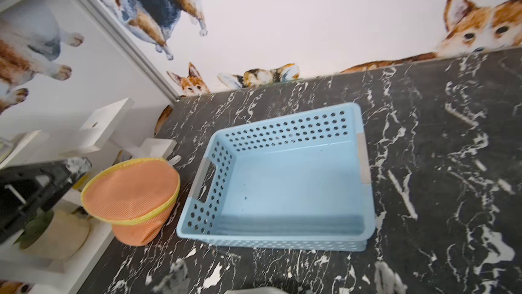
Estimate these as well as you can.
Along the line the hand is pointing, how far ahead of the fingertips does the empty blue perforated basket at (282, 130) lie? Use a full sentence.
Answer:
In the gripper's forward direction, the gap from the tips to the empty blue perforated basket at (282, 130) measures 12.9 in.
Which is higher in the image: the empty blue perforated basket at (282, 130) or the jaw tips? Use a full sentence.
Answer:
The empty blue perforated basket at (282, 130) is higher in the image.
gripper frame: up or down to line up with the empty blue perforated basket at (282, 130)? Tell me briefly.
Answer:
The gripper should go down.
